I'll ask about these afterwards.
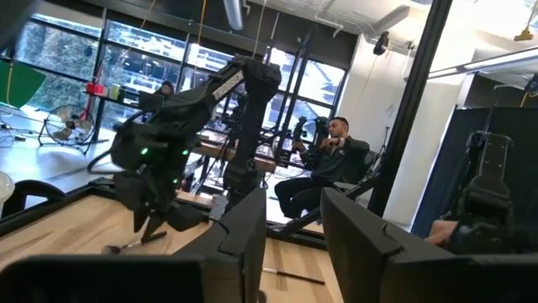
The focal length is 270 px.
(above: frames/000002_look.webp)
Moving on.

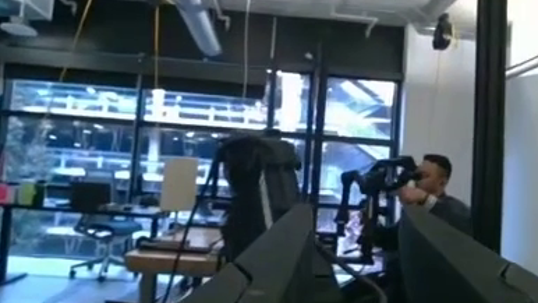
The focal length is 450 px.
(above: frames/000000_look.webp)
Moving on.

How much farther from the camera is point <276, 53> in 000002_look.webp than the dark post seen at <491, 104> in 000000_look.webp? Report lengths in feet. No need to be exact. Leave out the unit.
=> 12
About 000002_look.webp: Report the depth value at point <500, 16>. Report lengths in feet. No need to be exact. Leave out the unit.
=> 9
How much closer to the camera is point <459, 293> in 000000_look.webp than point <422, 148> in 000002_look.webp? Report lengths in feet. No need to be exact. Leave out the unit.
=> 12
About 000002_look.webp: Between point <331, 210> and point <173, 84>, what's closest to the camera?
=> point <331, 210>
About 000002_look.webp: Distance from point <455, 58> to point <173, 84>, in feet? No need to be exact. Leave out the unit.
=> 13
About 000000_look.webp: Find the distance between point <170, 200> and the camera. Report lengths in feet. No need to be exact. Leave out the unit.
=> 7
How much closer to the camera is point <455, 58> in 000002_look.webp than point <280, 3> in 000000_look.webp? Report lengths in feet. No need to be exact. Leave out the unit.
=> 4
